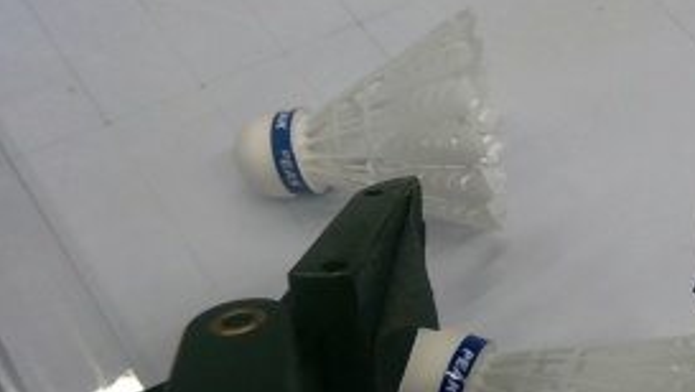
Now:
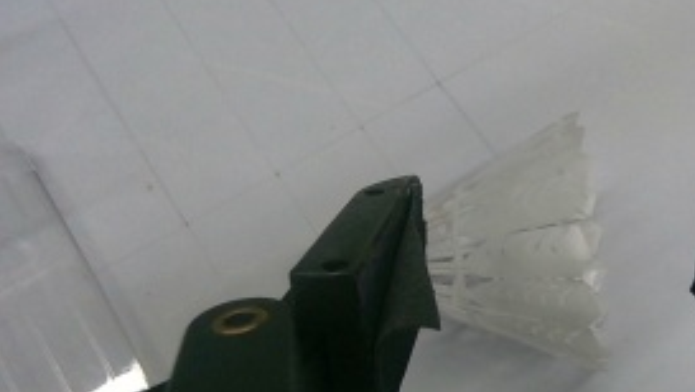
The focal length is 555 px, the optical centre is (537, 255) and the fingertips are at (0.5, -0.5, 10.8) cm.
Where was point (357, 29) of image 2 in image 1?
out of view
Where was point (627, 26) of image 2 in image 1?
out of view
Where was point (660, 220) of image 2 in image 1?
[556, 139]
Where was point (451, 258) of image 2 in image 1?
[357, 145]
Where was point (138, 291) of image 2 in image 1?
[54, 177]
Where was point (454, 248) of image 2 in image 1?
[359, 137]
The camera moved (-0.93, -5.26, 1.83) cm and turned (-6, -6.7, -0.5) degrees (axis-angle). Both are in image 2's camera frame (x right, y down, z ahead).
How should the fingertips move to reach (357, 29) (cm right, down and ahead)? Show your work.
Same point in image 1: out of view, so can't triangulate
Depth by eye ≈ 19.1 cm
Right of the camera ≈ -6.3 cm
Down from the camera ≈ -7.9 cm
From the fingertips = (right, down, depth) - fingertips = (-6.3, -7.9, 19.1) - (0.5, -0.5, 10.8) = (-6.8, -7.4, 8.3) cm
Between the fingers? no
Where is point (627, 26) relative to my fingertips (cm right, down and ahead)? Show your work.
Same point in image 1: out of view, so can't triangulate
Depth by eye ≈ 20.3 cm
Right of the camera = (x - centre x) × depth / focal length = (627 - 537) × 20.3 / 555 = 3.3 cm
Down from the camera = (y - centre y) × depth / focal length = (26 - 255) × 20.3 / 555 = -8.4 cm
From the fingertips = (right, down, depth) - fingertips = (3.3, -8.4, 20.3) - (0.5, -0.5, 10.8) = (2.8, -7.9, 9.5) cm
Between the fingers? no
